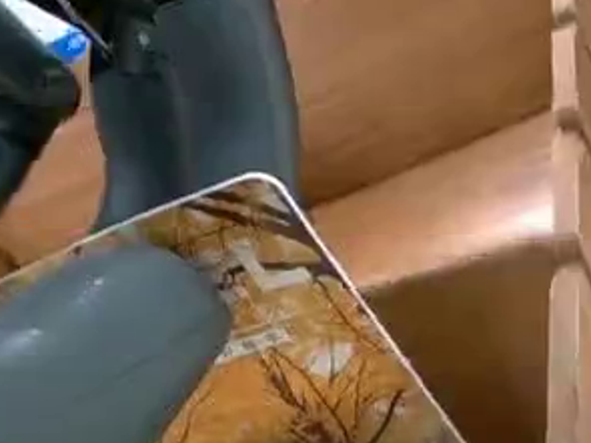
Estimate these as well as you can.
| measured depth of the spot at (437, 71) (centimetres) | 22.4 |
| measured depth of the spot at (363, 63) (centimetres) | 22.6 |
| measured depth of the spot at (517, 37) (centimetres) | 21.6 |
| measured depth of the spot at (439, 105) (centimetres) | 22.7 |
| measured depth of the spot at (517, 67) (centimetres) | 21.9 |
| measured depth of the spot at (341, 23) (centimetres) | 22.2 |
| measured depth of the spot at (405, 147) (centimetres) | 23.4 |
